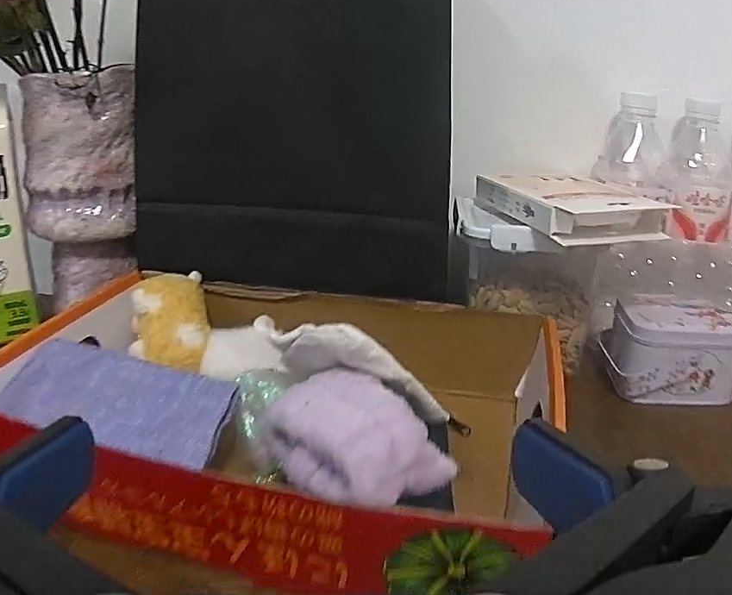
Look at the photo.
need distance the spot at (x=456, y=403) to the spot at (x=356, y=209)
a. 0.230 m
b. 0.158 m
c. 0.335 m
b.

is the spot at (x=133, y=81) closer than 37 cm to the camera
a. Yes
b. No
b.

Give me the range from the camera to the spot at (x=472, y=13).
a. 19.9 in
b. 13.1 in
a.

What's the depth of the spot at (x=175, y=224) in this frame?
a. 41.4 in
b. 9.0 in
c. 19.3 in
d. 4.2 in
c.

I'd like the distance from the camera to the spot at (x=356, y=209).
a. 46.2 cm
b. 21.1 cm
a.

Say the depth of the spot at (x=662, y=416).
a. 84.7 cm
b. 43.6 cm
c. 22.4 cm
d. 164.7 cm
b.

